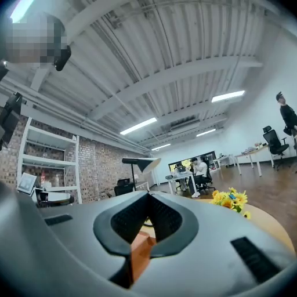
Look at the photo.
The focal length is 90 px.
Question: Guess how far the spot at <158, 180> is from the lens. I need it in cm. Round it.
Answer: 558

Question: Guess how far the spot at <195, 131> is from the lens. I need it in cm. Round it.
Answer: 492

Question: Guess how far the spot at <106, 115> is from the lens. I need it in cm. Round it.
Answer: 249

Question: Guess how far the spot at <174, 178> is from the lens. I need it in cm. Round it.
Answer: 236

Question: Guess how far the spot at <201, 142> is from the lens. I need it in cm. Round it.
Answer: 494

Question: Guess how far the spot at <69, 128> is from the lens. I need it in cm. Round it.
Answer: 185

